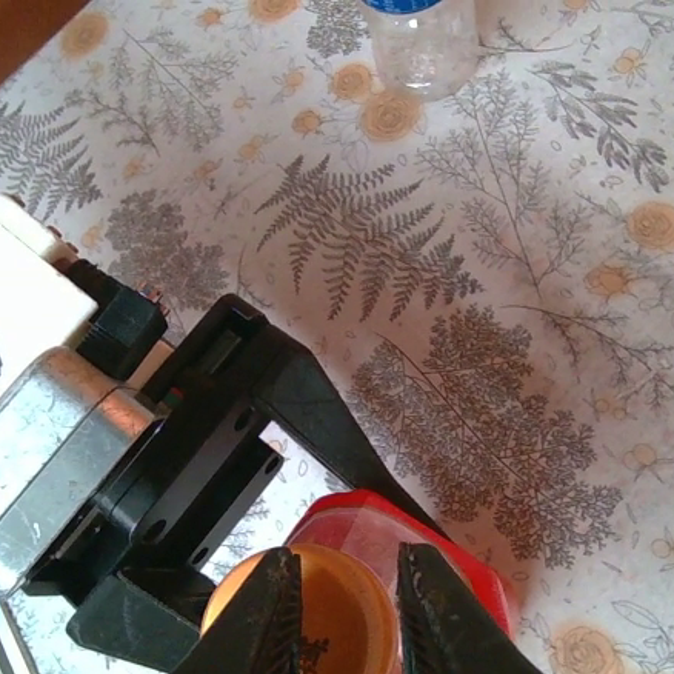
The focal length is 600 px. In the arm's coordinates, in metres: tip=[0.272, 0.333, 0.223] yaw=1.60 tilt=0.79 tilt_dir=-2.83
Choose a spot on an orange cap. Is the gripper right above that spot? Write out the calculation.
Orange cap: pixel (323, 640)
Where the gripper would land: (351, 575)
Error right in the image ~ -0.004 m
Error up in the image ~ -0.010 m
Image right, in the arm's axes = (cos(yaw), sin(yaw)) = (cos(1.60), sin(1.60)) = (-0.029, 1.000)
Image up, in the arm's axes = (-sin(yaw), cos(yaw)) = (-1.000, -0.029)
Move = error right * image right + error up * image up = -0.004 * (-0.029, 1.000) + (-0.010) * (-1.000, -0.029) = (0.010, -0.004) m
New position = tip + move = (0.272, 0.333) + (0.010, -0.004) = (0.282, 0.329) m
Length of the move = sqrt(0.010**2 + (-0.004)**2) = 0.011 m
Lined up (within 0.02 m)? 0.011 < 0.02, so yes
